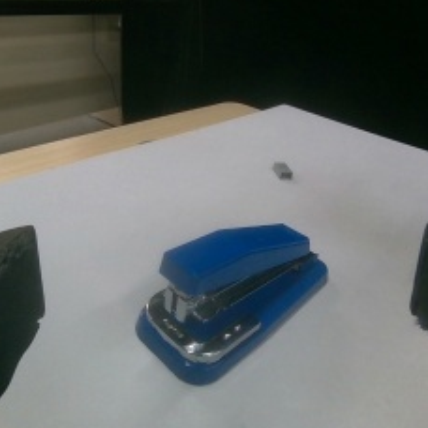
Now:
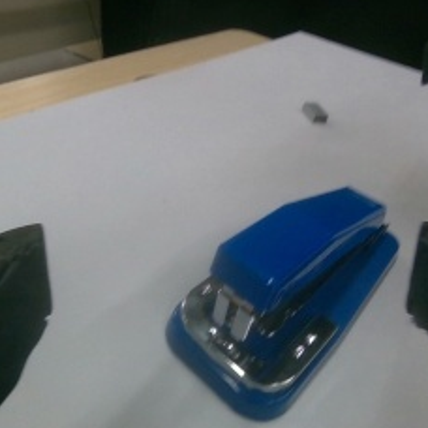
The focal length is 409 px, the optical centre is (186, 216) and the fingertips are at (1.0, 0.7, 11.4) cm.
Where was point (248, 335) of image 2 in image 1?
[186, 318]
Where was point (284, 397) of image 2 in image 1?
[213, 367]
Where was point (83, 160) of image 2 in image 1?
[88, 205]
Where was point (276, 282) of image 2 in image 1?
[199, 275]
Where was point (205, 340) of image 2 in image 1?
[160, 326]
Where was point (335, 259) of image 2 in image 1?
[259, 270]
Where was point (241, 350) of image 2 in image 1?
[183, 330]
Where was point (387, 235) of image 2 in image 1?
[318, 262]
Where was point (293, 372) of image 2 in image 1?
[219, 349]
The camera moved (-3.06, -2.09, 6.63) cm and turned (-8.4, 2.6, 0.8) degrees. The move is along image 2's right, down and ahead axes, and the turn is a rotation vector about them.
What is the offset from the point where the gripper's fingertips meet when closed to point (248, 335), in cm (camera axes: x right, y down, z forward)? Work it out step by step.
In image 1: (186, 318)
Lens distortion: small
With the camera's turn undone = (186, 318) rotated by (8.4, -2.6, -0.8) degrees = (169, 256)
Disparity in x = 169 - 248 = -79 px
Pixels from centre = 169 - 186 = -17 px
Depth = (focal length * move right - pixels from centre * move ahead) / disparity = (409 * (-3.06) - (-17) * 6.63) / (-79) = (-1251.54 - (-112.71)) / (-79) = -1138.83 / (-79) = 14.4 cm
Right of the camera = (x - centre x) * depth / focal length = (248 - 186) * 14.4 / 409 = 2.2 cm
Down from the camera = (y - centre y) * depth / focal length = (335 - 216) * 14.4 / 409 = 4.2 cm
From the fingertips = (right, down, depth) - fingertips = (2.2, 4.2, 14.4) - (1.0, 0.7, 11.4) = (1.2, 3.5, 3.0) cm
Between the fingers? no
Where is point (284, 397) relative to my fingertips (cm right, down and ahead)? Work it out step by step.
In image 1: (213, 367)
Lens distortion: small
With the camera's turn undone = (213, 367) rotated by (8.4, -2.6, -0.8) degrees = (195, 301)
Disparity in y = 301 - 397 = -96 px
Pixels from centre = 301 - 216 = 85 px
Depth = (focal length * move down - pixels from centre * move ahead) / disparity = (409 * (-2.09) - 85 * 6.63) / (-96) = (-854.81 - 563.55) / (-96) = -1418.36 / (-96) = 14.8 cm
Right of the camera = (x - centre x) * depth / focal length = (284 - 186) * 14.8 / 409 = 3.5 cm
Down from the camera = (y - centre y) * depth / focal length = (397 - 216) * 14.8 / 409 = 6.5 cm
From the fingertips = (right, down, depth) - fingertips = (3.5, 6.5, 14.8) - (1.0, 0.7, 11.4) = (2.5, 5.8, 3.4) cm
Between the fingers? no
